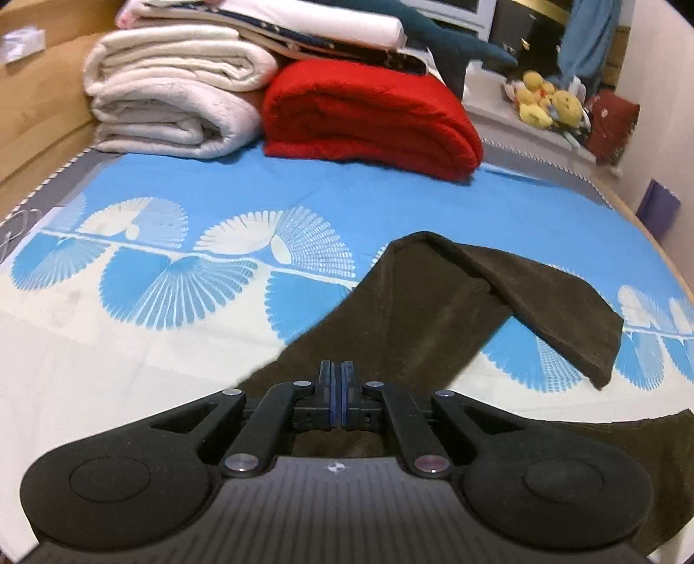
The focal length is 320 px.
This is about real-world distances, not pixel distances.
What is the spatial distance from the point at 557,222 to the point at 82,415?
1.144 meters

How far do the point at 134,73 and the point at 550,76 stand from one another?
2.233 m

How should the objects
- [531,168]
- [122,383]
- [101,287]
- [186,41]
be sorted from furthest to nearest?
[531,168], [186,41], [101,287], [122,383]

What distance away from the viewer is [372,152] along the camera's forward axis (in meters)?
0.784

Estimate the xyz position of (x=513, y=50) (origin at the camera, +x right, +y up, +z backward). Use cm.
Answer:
(116.5, 159.7, -147.1)

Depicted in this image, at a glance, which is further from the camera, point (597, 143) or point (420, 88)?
point (597, 143)

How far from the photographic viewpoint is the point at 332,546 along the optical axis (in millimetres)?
39

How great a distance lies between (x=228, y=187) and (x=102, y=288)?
0.360 metres

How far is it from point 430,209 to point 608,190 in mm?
1186

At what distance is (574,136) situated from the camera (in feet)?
3.745

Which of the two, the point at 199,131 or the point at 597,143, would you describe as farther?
the point at 597,143

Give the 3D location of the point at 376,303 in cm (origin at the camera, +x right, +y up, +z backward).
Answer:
(5.1, -1.9, -44.8)

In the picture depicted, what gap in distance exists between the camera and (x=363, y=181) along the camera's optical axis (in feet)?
2.455

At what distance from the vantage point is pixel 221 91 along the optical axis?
676mm

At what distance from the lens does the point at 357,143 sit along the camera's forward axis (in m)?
0.770

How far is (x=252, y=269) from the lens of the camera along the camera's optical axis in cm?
50.0

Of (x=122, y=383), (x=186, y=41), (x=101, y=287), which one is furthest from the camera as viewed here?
(x=186, y=41)

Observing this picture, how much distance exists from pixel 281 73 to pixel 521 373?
863 millimetres

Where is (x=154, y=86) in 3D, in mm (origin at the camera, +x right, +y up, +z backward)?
(-483, 529, -618)

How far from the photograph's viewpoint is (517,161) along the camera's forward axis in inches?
42.26

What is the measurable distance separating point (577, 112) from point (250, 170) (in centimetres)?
146.9

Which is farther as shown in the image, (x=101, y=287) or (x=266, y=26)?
(x=266, y=26)

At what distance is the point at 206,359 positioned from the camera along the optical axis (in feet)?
1.250
